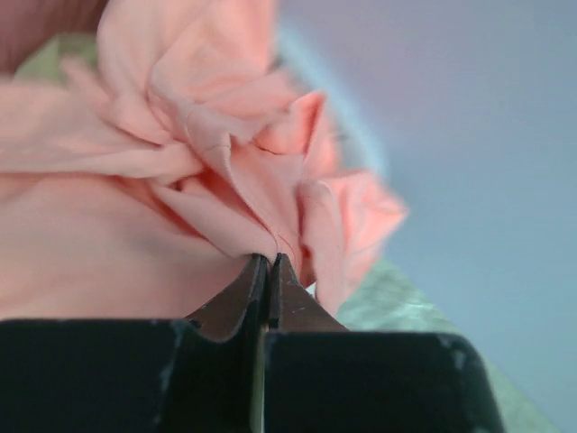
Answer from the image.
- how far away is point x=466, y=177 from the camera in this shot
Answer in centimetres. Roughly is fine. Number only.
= 28
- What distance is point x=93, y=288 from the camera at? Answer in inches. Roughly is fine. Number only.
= 7
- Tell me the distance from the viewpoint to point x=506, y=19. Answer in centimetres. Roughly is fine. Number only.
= 18
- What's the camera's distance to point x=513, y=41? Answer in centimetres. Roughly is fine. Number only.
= 18
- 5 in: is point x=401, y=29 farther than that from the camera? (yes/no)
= yes
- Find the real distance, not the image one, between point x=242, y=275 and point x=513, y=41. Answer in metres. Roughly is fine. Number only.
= 0.19
